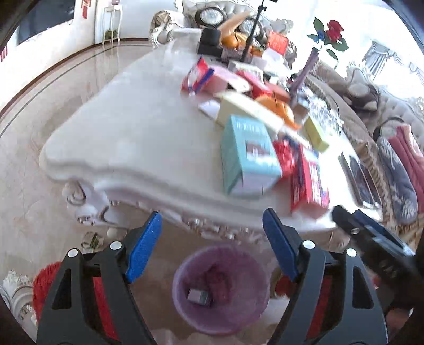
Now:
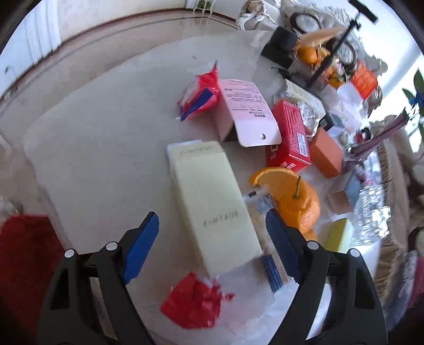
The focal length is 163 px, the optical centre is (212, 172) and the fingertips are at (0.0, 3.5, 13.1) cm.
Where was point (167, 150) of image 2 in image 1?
[198, 108]
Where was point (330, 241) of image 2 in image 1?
[309, 132]
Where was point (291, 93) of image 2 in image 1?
[238, 66]
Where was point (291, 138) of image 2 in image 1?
[257, 84]
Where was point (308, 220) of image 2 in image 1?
[290, 115]
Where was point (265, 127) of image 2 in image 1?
[242, 82]
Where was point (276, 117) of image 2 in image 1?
[243, 77]
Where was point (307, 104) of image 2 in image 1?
[251, 70]
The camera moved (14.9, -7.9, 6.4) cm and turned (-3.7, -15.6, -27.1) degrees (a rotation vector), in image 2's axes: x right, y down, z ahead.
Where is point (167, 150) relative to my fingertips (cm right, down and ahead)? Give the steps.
In image 1: (198, 108)
Lens distortion: small
Without the rotation = (198, 108) rotated by (3.7, 15.6, 27.1) degrees = (277, 104)
Disparity in x = 277 - 167 = 110 px
Pixels from centre = 277 - 212 = 65 px
Depth = (focal length * move right - pixels from centre * move ahead) / disparity = (163 * 14.9 - 65 * 6.4) / 110 = (2428.7 - 416) / 110 = 2012.7 / 110 = 18.3 cm
Right of the camera: about -5.2 cm
Down from the camera: about -2.6 cm
Offset = (right, down, depth) - fingertips = (-5.2, -2.6, 18.3) - (0.0, 3.5, 13.1) = (-5.2, -6.1, 5.2) cm
Is that point where the fingertips would close? no
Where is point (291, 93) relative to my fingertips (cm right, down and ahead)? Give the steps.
In image 1: (238, 66)
Lens distortion: too large to triangulate
Depth by eye: about 23.0 cm
Right of the camera: about 13.5 cm
Down from the camera: about -13.6 cm
Offset = (right, down, depth) - fingertips = (13.5, -13.6, 23.0) - (0.0, 3.5, 13.1) = (13.5, -17.1, 9.9) cm
Is that point where the fingertips would close? no
